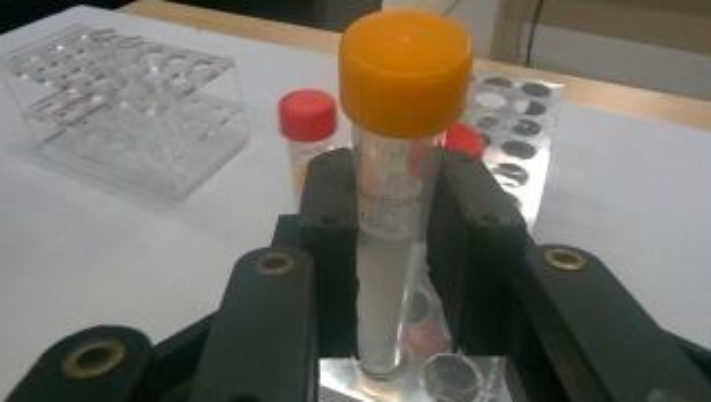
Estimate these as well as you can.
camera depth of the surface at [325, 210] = 0.079 metres
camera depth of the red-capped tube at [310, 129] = 0.167 metres
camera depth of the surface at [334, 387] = 0.156 metres
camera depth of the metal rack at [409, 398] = 0.152 metres
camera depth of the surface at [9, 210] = 0.329 metres
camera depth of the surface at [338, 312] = 0.080 metres
